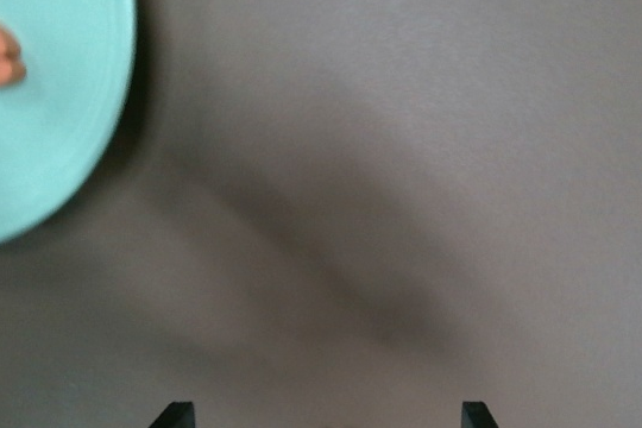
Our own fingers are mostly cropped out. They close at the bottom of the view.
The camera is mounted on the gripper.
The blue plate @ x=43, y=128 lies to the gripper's left.
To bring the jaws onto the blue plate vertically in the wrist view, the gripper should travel 10.5 centimetres up.
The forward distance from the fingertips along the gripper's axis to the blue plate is 3.5 centimetres.
